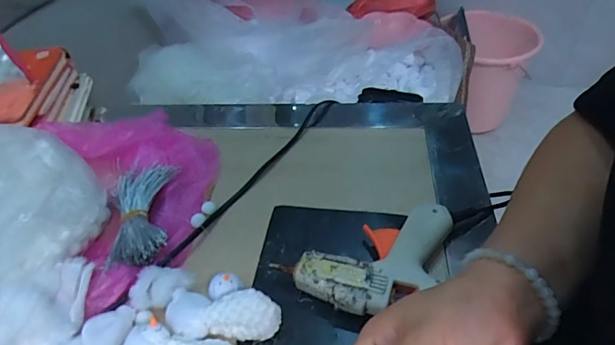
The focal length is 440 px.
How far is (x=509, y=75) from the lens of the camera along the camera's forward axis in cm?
132.6

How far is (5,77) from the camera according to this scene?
0.563m

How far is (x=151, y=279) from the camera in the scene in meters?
0.339

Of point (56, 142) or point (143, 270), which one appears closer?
point (143, 270)

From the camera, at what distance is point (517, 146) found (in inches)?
55.89

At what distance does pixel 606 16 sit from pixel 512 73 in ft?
1.344

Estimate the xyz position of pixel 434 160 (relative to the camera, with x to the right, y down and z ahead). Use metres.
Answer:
(0.129, -0.012, 0.449)

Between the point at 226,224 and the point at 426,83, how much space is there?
546 mm

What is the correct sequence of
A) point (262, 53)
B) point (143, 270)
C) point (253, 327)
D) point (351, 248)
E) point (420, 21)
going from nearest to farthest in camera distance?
point (253, 327)
point (143, 270)
point (351, 248)
point (262, 53)
point (420, 21)

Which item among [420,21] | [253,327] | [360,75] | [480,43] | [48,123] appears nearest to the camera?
[253,327]

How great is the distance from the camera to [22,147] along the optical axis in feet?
1.188

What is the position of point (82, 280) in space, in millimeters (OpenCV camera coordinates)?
(-170, 82, 331)

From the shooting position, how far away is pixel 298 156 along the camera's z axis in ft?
1.515

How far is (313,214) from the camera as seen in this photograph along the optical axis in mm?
410

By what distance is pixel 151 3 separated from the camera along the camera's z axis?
0.756 metres

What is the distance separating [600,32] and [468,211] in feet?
4.686

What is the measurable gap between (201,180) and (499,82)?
3.805 ft

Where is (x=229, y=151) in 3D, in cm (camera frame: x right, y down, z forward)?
(-8.5, -2.3, 48.0)

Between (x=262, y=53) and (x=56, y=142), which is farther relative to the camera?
(x=262, y=53)

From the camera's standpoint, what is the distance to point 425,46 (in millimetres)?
846

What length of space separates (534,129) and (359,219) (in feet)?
4.287

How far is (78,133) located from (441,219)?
385mm

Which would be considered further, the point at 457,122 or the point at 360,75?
the point at 360,75
